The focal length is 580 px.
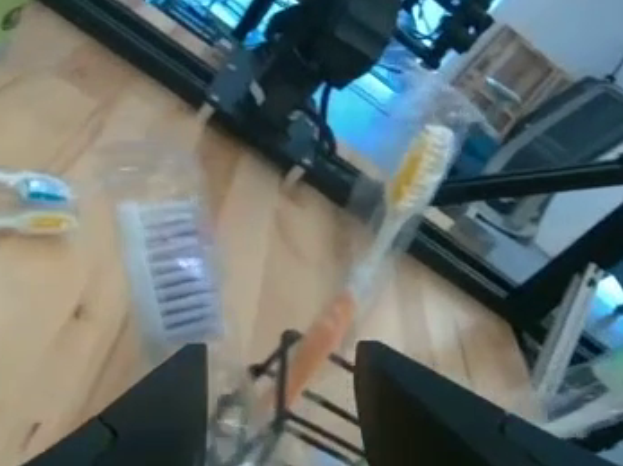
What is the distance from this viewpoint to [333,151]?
0.630m

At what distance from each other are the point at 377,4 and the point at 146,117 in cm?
22.2

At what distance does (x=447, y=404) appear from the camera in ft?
0.262

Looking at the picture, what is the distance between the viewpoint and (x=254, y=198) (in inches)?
20.15

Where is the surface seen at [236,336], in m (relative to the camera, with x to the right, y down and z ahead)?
(-0.048, 0.065, 0.362)

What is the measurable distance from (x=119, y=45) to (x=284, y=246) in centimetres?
25.5

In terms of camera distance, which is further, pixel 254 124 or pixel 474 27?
pixel 474 27

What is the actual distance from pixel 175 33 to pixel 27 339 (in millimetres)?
496

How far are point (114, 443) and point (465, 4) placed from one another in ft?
6.642

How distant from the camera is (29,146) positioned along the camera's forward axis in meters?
0.363

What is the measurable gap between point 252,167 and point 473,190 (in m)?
0.227

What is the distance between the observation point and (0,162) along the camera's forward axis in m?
0.333

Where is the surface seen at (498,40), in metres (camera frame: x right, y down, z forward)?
(1.282, -1.345, 4.337)

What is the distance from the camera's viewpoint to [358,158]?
0.733m

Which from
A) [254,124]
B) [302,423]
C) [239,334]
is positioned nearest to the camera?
[302,423]

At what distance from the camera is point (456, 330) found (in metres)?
0.585

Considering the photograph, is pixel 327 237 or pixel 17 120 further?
pixel 327 237

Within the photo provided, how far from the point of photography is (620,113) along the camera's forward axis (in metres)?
2.316

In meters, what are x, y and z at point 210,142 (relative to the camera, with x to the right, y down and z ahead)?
(-0.095, -0.084, 0.539)

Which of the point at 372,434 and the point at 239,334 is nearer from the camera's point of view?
the point at 372,434

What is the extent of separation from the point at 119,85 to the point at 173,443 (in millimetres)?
488

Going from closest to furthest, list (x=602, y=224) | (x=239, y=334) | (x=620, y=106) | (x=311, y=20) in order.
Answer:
(x=239, y=334)
(x=311, y=20)
(x=602, y=224)
(x=620, y=106)

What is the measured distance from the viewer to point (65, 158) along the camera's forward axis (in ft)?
1.239
